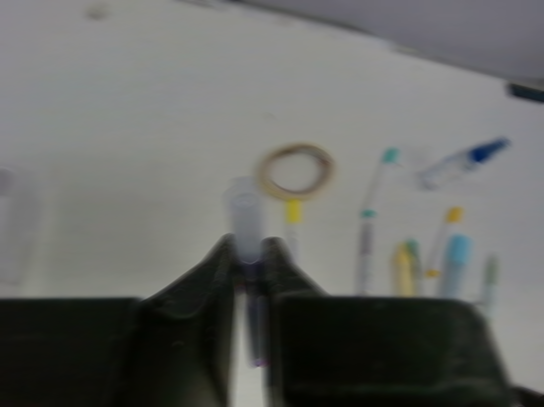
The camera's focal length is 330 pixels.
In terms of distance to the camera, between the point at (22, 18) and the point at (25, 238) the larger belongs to the point at (22, 18).
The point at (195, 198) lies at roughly 404 mm from the camera.
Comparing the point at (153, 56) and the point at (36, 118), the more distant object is the point at (153, 56).
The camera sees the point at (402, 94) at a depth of 548 mm.
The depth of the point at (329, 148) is 478 mm.
